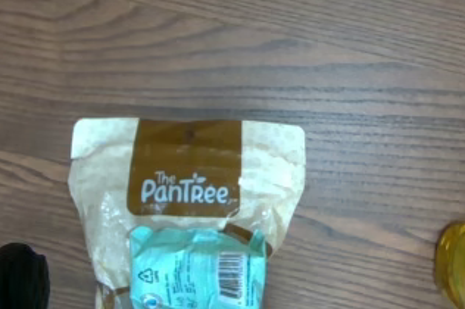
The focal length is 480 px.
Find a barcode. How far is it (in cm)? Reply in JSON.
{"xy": [227, 274], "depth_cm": 26.9}
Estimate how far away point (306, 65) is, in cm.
35.4
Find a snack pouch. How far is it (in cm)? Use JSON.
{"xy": [186, 184], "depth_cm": 29.7}
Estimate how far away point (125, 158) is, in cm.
30.4
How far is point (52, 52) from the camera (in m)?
0.34
